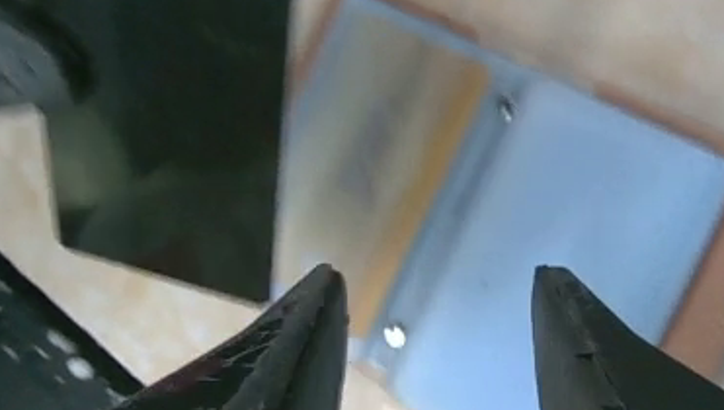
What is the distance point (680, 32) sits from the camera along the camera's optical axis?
0.208 m

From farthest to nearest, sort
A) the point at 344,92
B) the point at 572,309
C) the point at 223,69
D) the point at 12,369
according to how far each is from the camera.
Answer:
the point at 12,369
the point at 344,92
the point at 223,69
the point at 572,309

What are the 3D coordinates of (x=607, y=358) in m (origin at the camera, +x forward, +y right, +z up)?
(0.097, 0.029, -0.018)

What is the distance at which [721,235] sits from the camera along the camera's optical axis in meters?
0.191

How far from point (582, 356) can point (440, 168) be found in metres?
0.140

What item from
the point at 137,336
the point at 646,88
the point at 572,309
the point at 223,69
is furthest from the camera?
the point at 137,336

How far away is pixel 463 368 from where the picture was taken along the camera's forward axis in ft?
0.728

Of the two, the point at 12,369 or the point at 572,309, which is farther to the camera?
the point at 12,369

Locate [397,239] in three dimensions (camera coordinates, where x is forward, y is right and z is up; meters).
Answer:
(0.241, 0.011, -0.009)

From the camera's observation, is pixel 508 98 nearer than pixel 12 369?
Yes

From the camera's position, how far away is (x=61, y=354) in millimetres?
335

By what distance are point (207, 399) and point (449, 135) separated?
0.155m

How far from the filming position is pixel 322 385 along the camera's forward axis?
0.119 m

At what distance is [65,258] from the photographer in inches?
13.51

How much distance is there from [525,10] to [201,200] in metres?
0.109

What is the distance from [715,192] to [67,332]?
9.81 inches

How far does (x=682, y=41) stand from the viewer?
0.207 metres

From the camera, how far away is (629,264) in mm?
199

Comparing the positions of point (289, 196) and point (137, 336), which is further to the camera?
point (137, 336)

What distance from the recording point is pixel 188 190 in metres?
0.186

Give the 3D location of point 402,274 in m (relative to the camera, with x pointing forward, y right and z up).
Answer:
(0.238, 0.012, -0.019)

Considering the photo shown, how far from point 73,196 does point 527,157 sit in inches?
4.34

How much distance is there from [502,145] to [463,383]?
63mm
